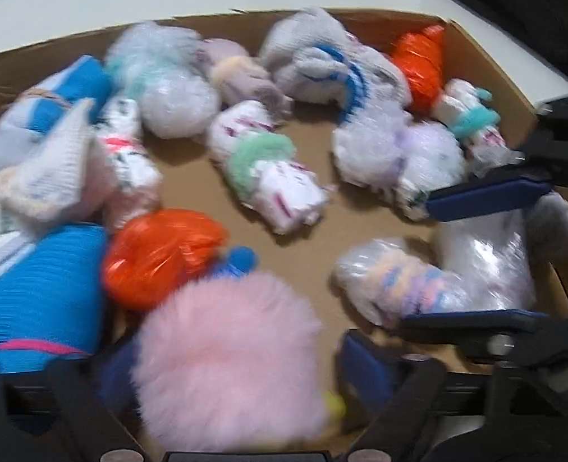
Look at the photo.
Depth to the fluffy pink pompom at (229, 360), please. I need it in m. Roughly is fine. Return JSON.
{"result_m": 0.12}
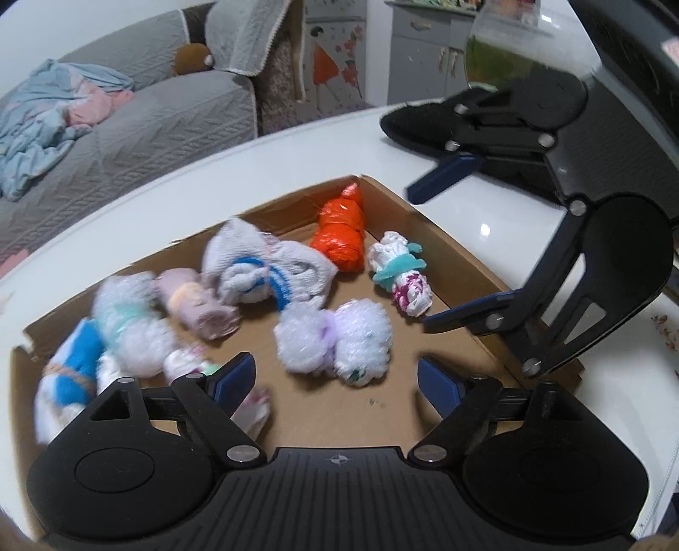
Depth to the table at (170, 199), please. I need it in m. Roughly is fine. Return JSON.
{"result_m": 0.32}
